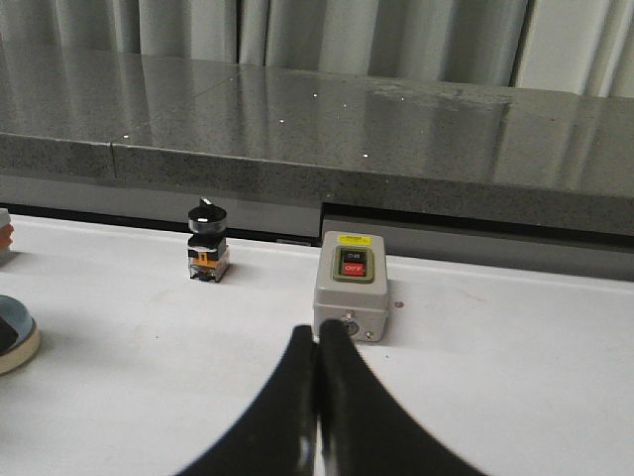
**Question:** Point (396, 68): more than 80 centimeters from the lens or not? Yes or no?
**Answer:** yes

**Question:** What distance separates point (297, 297) from point (576, 228)? In cm, please. Digits only.
**Answer:** 28.2

**Question:** distance camera point (562, 39)
In cm, please. Digits only.
**Answer:** 97.0

**Question:** Depth estimate for point (138, 315), please. In cm, please. Digits only.
**Answer:** 41.1

**Question:** Which one is more distant from the lens: point (253, 204) or point (621, 433)?
**Answer:** point (253, 204)

